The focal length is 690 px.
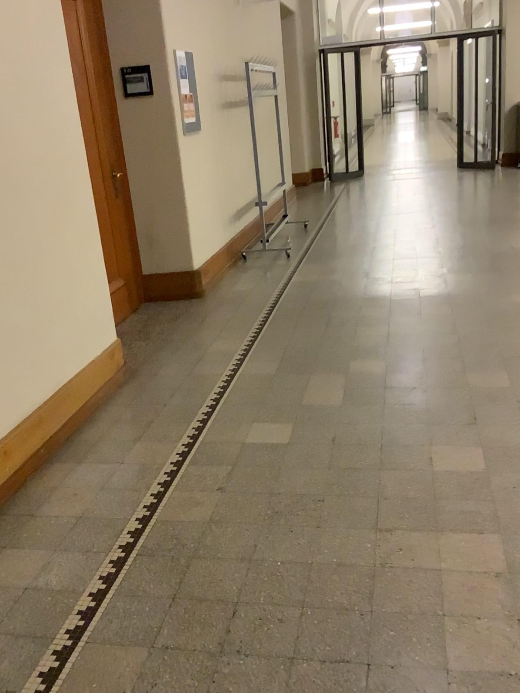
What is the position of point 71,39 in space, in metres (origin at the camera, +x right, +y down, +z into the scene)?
(-1.00, -1.63, 3.64)

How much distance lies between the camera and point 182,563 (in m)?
2.31

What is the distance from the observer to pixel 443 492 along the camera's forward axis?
8.36 ft

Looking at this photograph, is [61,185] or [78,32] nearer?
[61,185]

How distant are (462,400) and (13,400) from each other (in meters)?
2.01

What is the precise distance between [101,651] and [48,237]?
1908mm

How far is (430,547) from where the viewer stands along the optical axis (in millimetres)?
2257

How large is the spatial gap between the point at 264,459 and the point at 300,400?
579mm

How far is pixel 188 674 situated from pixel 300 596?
1.35 ft

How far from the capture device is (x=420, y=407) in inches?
127

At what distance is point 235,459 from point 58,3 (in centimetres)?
234

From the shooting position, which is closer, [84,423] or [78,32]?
[84,423]

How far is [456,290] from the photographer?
16.1 feet

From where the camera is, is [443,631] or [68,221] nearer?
[443,631]

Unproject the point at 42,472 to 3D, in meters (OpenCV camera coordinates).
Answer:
(-0.92, 0.54, 2.96)

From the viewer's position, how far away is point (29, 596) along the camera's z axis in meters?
2.21

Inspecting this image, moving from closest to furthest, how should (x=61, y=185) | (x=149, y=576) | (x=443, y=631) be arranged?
(x=443, y=631) → (x=149, y=576) → (x=61, y=185)

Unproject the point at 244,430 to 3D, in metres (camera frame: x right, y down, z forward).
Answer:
(-0.07, 0.38, 3.19)

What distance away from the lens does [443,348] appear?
3.89m

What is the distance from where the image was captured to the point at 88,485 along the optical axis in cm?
283

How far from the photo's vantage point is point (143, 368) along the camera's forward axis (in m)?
4.04

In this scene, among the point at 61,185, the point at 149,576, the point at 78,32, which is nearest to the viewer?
the point at 149,576

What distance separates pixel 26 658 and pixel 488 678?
1241mm
